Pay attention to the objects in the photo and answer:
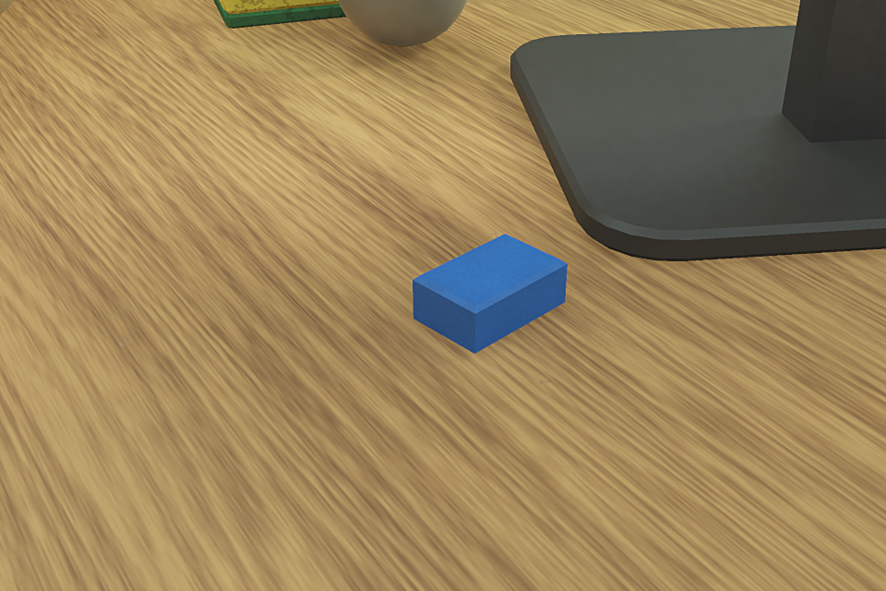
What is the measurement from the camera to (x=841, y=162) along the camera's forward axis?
349 millimetres

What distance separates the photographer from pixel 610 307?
11.69 inches

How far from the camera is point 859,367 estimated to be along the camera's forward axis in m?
0.273

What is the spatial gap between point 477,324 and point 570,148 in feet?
0.350

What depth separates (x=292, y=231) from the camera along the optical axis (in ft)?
1.093

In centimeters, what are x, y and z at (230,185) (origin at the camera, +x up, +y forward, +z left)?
(3.5, 36.0, 6.8)

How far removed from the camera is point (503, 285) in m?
0.279

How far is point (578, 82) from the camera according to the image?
407 mm

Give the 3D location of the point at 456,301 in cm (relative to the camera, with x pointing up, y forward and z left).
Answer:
(-0.1, 27.5, -0.3)

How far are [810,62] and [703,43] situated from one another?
0.294ft

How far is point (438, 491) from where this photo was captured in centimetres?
23.6

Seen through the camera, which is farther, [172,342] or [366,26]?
[366,26]

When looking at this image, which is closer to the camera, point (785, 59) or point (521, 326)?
point (521, 326)

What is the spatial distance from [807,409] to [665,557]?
0.062 metres

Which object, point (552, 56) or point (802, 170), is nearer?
point (802, 170)

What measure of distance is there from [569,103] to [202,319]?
162mm

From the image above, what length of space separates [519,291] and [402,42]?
0.678 feet

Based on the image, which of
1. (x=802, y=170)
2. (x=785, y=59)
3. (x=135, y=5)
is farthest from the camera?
(x=135, y=5)

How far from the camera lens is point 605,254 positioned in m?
0.321

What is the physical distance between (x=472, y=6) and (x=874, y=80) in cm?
21.4

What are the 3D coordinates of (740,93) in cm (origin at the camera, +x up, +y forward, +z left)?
(7.1, 39.8, -10.5)

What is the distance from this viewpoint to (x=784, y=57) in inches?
16.88

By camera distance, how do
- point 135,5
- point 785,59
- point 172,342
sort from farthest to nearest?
1. point 135,5
2. point 785,59
3. point 172,342
